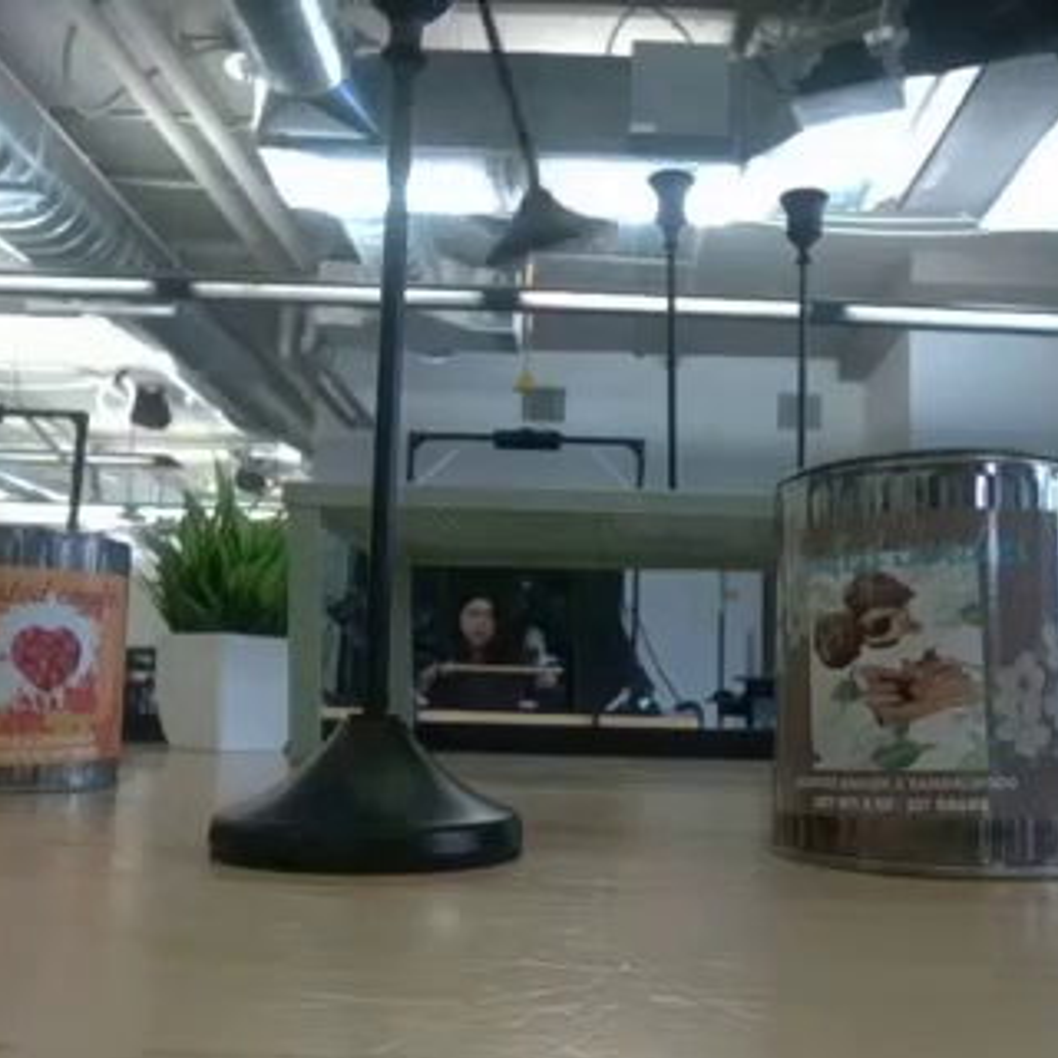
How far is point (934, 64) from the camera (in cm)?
41.0
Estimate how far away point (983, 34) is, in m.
0.41
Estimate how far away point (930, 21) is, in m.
0.37
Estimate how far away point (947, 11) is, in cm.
37.2
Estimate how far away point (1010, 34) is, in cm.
40.7
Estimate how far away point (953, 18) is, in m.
0.38
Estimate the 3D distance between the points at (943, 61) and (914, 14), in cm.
3.9
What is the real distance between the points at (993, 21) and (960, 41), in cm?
1.4
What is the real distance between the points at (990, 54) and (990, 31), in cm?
0.8
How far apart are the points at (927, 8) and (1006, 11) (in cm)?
5.4
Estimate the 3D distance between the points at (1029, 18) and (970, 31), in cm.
2.2
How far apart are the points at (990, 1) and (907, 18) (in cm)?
2.7
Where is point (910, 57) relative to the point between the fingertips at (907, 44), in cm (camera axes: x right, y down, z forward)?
0.5, -0.3, 1.5
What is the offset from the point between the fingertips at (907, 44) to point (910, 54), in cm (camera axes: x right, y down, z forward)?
0.5, -0.4, 1.5
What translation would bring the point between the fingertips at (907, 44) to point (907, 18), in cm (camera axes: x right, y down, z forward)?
-0.5, 0.1, -1.9
